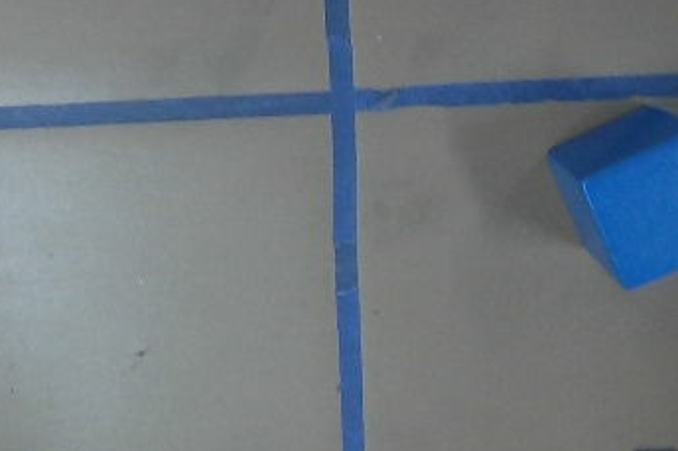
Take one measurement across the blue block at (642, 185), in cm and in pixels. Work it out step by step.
Actual size ~ 6.5 cm
Endpoints: (615, 121), (677, 268)
Apparent size = sqrt((677 - 615)**2 + (268 - 121)**2) = 160 px
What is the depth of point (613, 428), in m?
0.41
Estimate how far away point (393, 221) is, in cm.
39.4
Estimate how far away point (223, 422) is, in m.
0.42
